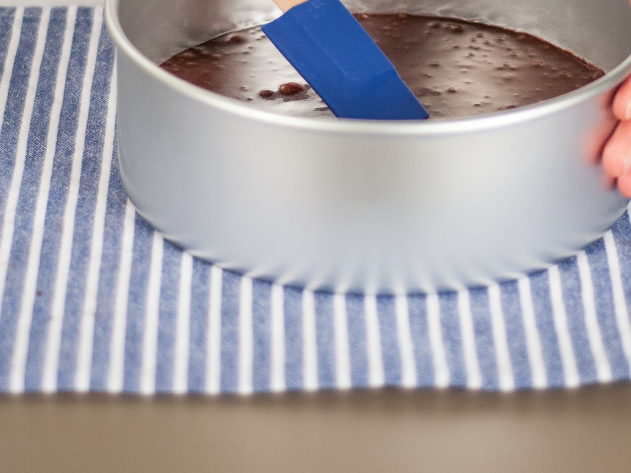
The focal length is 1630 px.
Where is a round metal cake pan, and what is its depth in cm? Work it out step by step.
Pixel: (373, 164)
Edge pixels: (117, 107), (629, 71)
Size in pixels = √((629 − 117)² + (107 − 71)²) = 513 px
Real size ≈ 21.3 cm
Distance = focal length × real size ÷ size in pixels = 1630 × 21.3 ÷ 513 = 67.7 cm
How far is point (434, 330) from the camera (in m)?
0.663
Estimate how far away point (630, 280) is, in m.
0.692
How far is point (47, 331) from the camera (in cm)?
65.0
